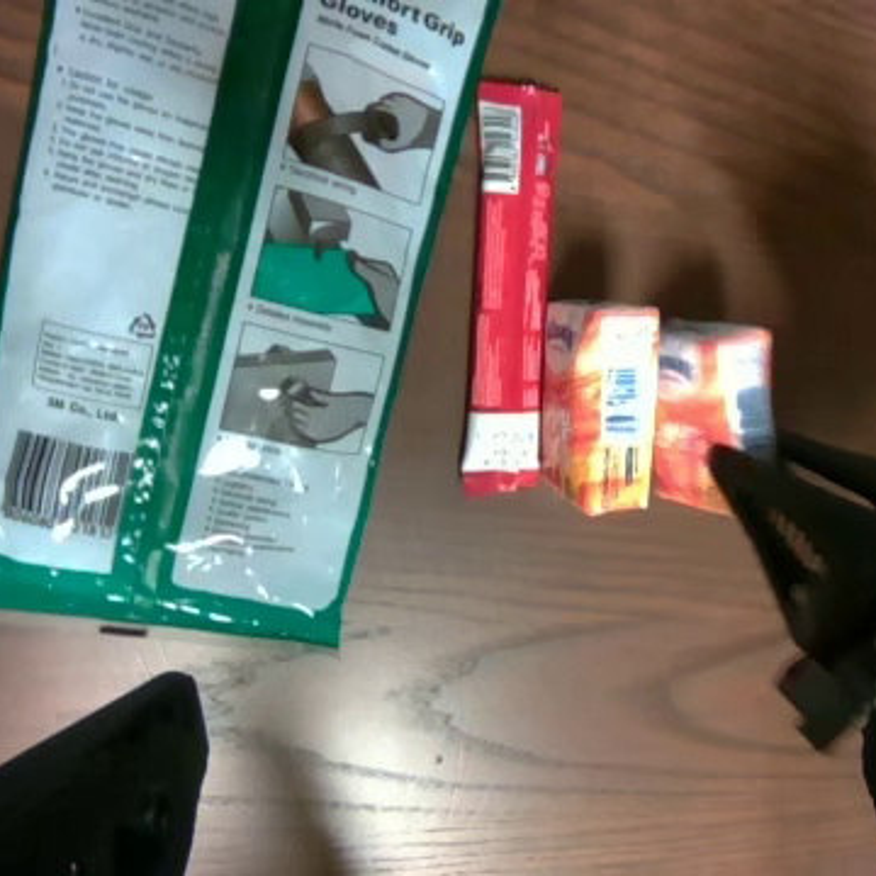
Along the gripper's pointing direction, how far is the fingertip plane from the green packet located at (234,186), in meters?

The green packet located at (234,186): 0.201 m.

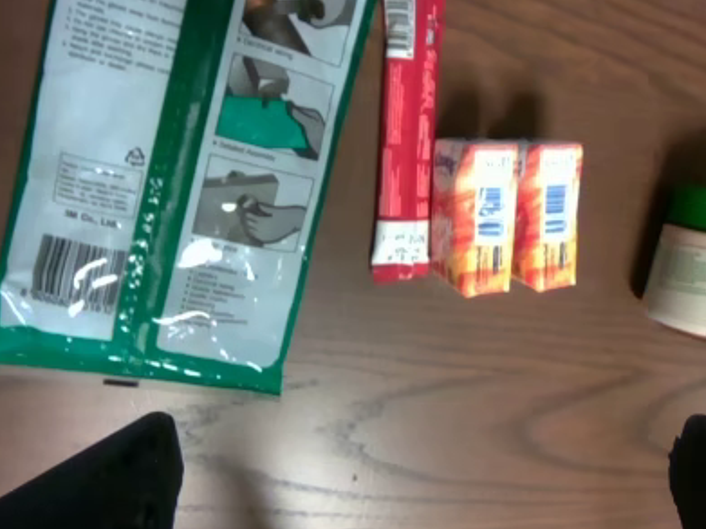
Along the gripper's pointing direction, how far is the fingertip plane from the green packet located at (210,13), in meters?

The green packet located at (210,13): 0.207 m.

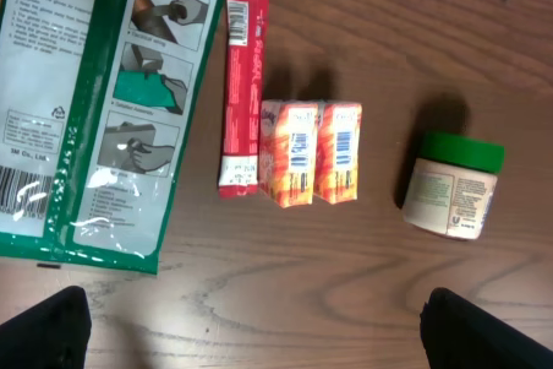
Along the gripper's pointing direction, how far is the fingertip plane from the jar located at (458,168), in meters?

The jar located at (458,168): 0.219 m.

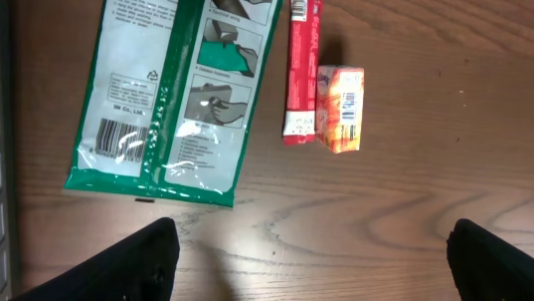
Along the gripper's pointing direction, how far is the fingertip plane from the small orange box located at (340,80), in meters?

The small orange box located at (340,80): 0.190 m.

